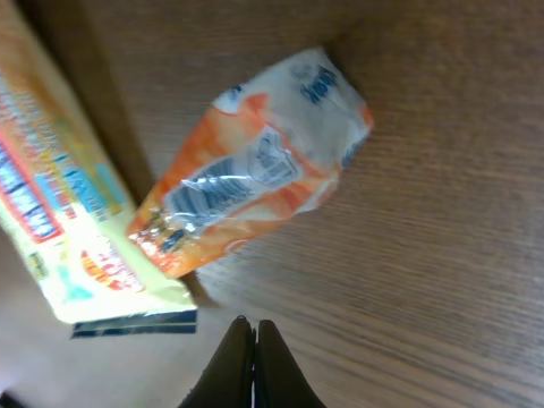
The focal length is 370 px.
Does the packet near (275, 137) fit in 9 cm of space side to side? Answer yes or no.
Yes
